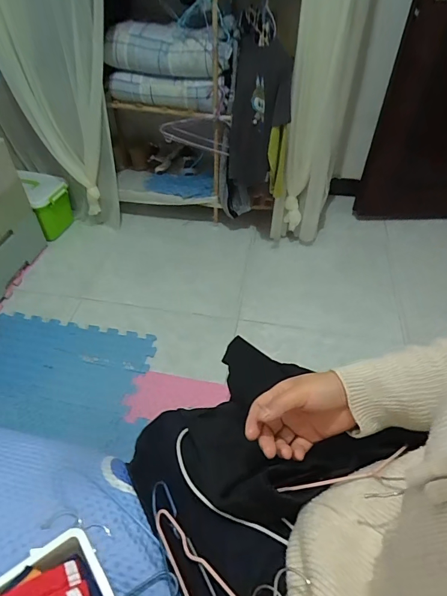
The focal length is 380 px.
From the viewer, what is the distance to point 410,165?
1.69 metres

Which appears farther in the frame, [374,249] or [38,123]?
[374,249]

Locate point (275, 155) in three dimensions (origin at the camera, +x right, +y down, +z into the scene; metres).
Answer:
(0.177, -0.485, 1.311)

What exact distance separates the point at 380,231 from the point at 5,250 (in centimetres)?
161.9

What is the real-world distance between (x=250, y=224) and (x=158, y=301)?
0.65m

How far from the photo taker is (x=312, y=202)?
164.0 centimetres

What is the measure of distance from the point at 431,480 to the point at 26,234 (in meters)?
1.64

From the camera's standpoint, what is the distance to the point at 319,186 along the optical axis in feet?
5.27

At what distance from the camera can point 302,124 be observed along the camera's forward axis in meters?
1.25

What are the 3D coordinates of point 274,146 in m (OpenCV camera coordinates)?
(0.169, -0.497, 1.263)

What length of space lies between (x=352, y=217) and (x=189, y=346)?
1073 mm

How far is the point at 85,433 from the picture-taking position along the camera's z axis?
1.05m

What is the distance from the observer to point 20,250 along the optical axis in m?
1.52

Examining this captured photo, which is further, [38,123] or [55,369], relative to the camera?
[38,123]

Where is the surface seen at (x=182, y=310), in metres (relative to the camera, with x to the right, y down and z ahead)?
(-0.150, 0.048, 1.423)

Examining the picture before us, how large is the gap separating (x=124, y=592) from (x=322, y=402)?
326 millimetres

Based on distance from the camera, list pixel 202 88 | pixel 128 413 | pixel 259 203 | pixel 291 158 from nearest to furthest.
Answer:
pixel 128 413
pixel 291 158
pixel 202 88
pixel 259 203

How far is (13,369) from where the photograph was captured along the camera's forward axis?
1185 mm

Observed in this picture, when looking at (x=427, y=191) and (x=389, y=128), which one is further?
(x=427, y=191)

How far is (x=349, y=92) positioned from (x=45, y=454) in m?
1.45

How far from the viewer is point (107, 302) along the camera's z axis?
4.689ft

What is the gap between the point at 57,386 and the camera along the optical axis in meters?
1.16

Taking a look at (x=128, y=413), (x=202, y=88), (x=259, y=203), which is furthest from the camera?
(x=259, y=203)
